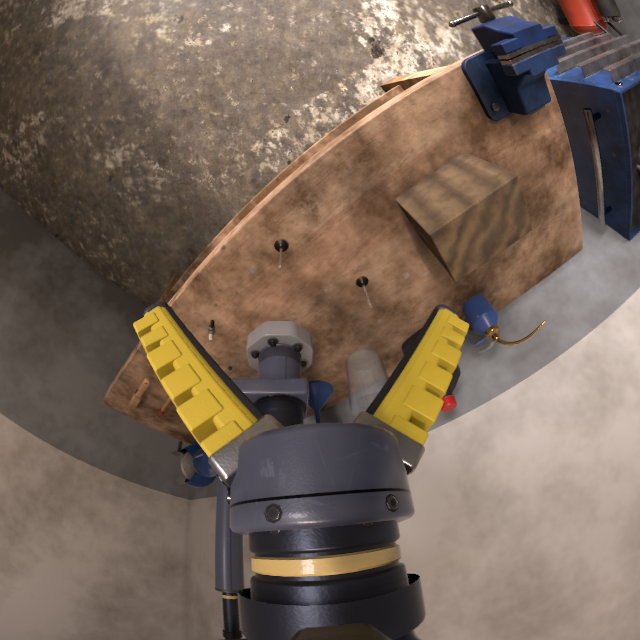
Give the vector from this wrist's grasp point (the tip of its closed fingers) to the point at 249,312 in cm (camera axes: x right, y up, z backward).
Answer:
(-15.3, 1.6, -49.0)

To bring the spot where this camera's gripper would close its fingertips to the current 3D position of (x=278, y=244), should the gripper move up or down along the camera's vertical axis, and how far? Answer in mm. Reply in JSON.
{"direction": "up", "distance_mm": 141}

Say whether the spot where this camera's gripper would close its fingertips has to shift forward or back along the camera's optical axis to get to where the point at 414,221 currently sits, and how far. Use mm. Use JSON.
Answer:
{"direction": "forward", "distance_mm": 283}

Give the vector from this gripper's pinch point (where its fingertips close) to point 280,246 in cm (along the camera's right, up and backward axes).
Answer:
(-6.7, 13.6, -37.7)

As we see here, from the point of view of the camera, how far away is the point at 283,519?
0.044 metres

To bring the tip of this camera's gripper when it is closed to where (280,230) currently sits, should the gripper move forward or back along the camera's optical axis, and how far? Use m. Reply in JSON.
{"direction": "forward", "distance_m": 0.365}

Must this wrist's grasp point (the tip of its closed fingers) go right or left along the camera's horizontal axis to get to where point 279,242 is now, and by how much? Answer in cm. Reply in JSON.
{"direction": "left", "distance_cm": 6.9}

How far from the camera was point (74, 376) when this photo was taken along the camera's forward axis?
0.988m

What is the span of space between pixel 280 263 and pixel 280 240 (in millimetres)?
70

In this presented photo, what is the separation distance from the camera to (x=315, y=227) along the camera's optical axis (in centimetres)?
49.0

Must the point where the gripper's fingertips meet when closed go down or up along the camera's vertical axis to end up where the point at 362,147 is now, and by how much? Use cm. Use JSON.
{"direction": "up", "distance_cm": 28.5}

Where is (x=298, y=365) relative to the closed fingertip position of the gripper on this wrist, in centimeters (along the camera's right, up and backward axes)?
(-4.2, -10.2, -49.1)

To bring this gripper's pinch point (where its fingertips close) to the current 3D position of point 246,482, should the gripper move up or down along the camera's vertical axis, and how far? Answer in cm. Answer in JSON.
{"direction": "down", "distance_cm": 3.7}

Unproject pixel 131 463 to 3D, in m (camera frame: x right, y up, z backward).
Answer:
(-0.934, -0.711, -1.018)

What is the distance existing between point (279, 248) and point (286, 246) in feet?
0.047

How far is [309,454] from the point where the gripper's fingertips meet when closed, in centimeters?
7.4

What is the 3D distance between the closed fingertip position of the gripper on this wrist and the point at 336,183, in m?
0.392

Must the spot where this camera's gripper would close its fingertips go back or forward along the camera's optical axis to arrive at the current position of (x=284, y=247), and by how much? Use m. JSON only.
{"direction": "forward", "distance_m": 0.384}

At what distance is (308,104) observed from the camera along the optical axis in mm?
965
